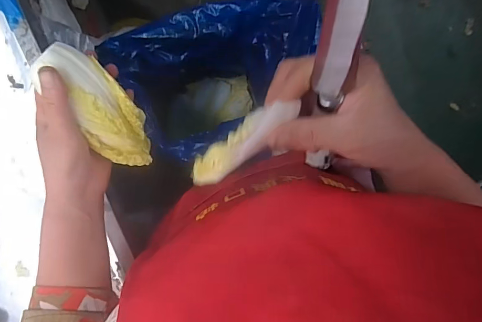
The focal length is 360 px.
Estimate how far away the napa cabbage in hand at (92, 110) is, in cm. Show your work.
Endpoints: (42, 52), (151, 163)
True size ≈ 14.6 cm
Size in the image = sqrt((151 - 42)^2 + (163 - 52)^2) = 156 px
Distance = focal length * true size / size in the image = 360 * 14.6 / 156 = 33.7 cm
